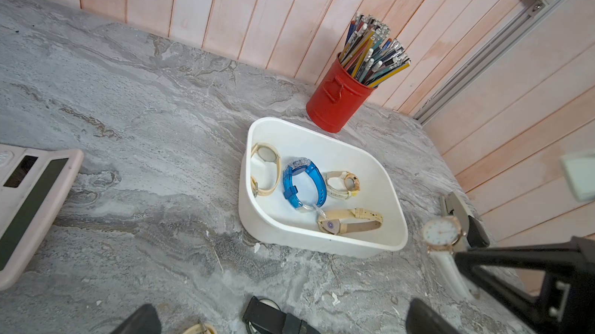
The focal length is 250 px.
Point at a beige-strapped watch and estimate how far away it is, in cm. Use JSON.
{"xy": [329, 218], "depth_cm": 34.8}
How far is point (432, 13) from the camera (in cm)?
57.7
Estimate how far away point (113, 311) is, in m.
0.22
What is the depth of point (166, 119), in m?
0.35
